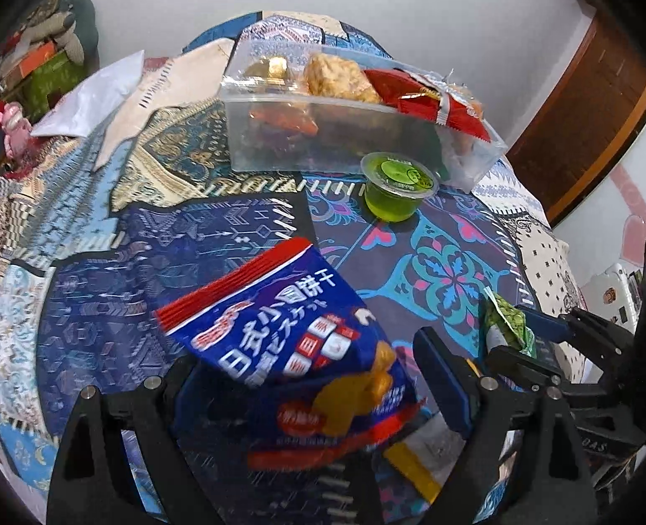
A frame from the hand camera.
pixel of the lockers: not in view
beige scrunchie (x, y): no beige scrunchie in view
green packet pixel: x=507, y=324
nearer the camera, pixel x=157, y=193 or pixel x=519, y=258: pixel x=157, y=193
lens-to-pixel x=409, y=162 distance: 179 millimetres
